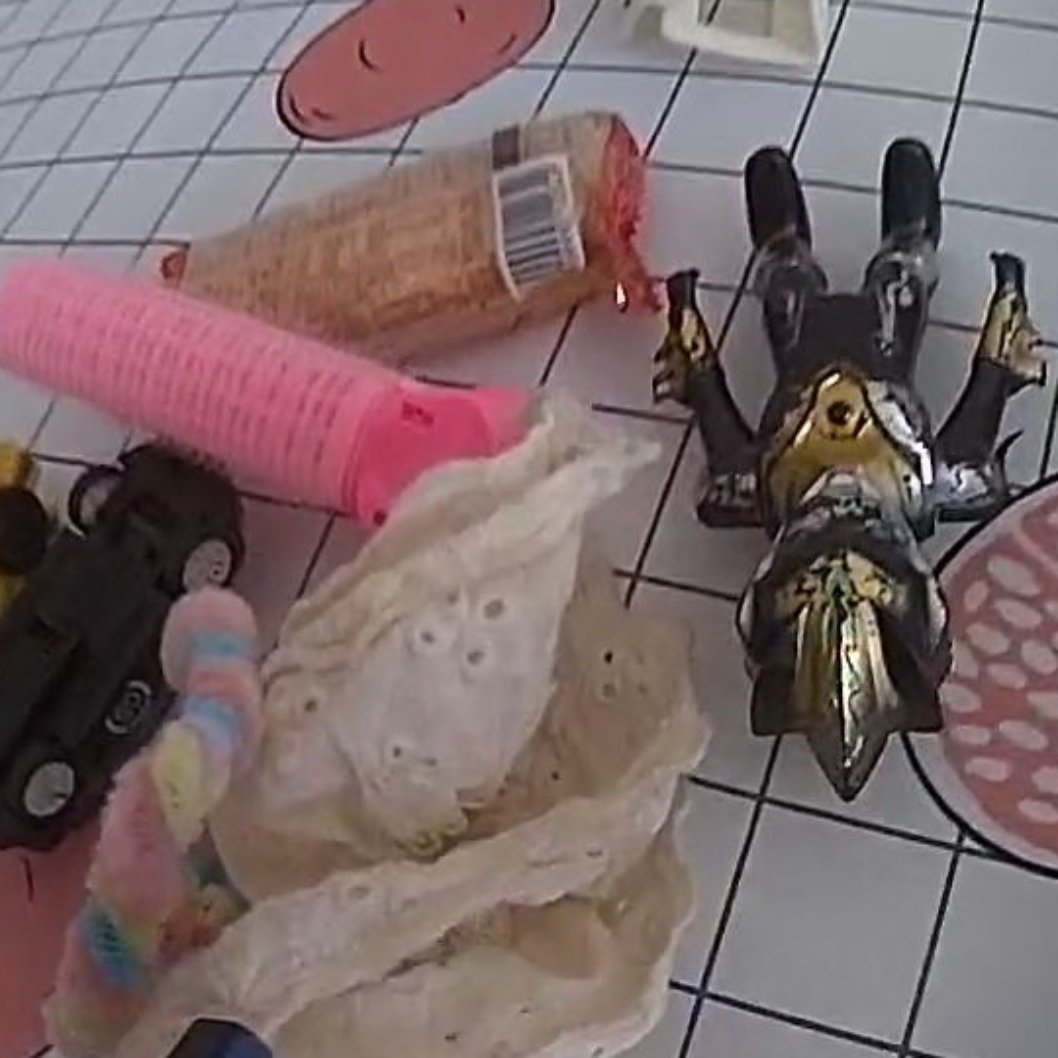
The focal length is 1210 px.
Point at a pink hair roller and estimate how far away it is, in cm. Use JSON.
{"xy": [310, 420], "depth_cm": 17.1}
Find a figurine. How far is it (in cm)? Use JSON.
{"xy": [843, 475], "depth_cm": 16.0}
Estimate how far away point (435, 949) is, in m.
0.138
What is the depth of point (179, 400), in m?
0.177
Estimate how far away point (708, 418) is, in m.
0.182
